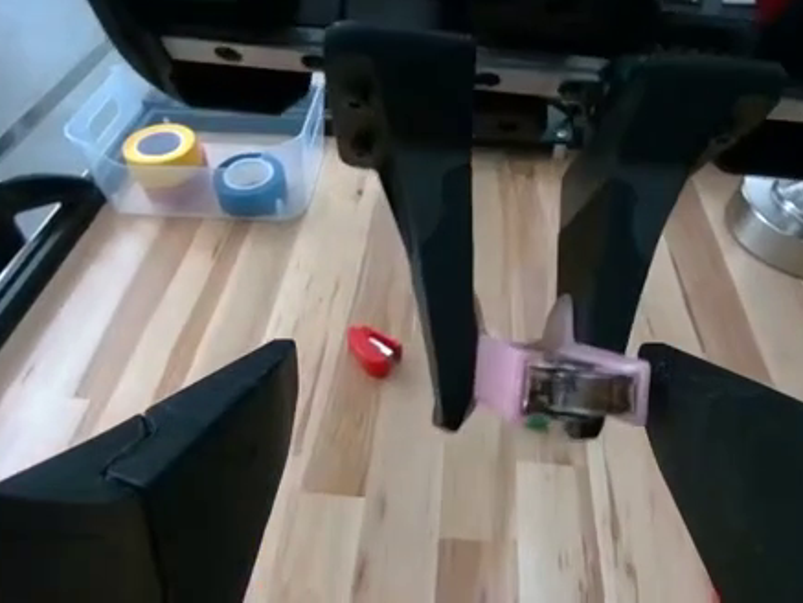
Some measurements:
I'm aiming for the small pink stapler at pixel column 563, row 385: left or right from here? right
